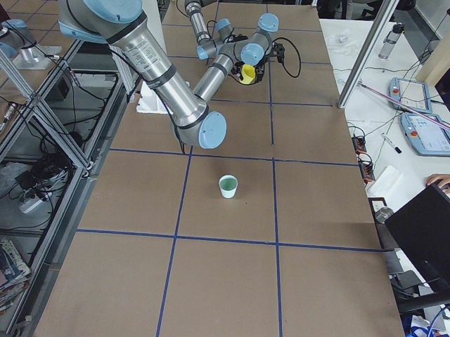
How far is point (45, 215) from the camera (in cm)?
185.6
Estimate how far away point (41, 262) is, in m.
1.69
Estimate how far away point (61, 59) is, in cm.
175.3
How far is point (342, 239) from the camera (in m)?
1.01
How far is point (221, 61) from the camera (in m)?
1.01
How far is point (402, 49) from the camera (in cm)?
196.1
